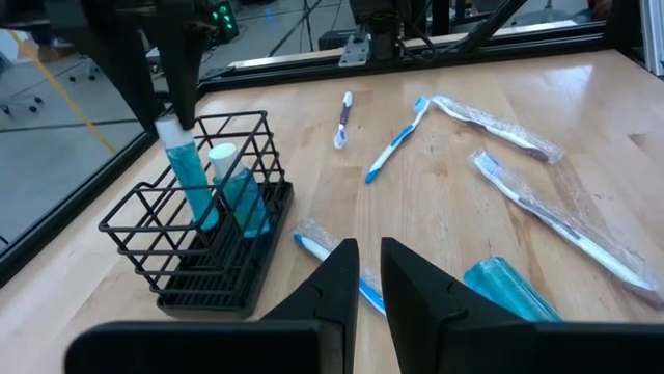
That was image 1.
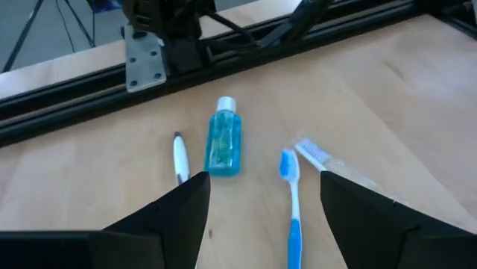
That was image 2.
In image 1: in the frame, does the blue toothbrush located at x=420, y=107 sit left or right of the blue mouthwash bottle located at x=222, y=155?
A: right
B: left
A
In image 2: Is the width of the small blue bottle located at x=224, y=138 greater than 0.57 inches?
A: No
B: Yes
B
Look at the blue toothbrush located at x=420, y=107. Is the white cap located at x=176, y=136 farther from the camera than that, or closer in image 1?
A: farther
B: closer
B
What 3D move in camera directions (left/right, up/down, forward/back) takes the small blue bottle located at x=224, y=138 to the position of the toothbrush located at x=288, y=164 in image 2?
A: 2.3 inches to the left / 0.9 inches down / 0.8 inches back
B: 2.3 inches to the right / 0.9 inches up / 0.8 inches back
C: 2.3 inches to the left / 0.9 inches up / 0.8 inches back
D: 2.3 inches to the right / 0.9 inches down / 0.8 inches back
D
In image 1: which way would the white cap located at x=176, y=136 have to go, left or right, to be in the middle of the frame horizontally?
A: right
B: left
A
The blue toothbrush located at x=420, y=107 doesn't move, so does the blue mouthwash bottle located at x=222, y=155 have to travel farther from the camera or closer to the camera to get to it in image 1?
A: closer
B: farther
B
